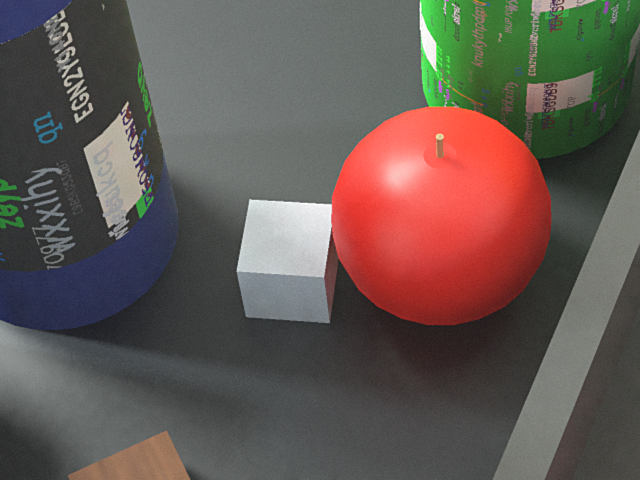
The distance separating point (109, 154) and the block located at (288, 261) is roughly 77 mm.
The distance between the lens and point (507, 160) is 540 mm.
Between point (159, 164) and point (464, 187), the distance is 114 mm.
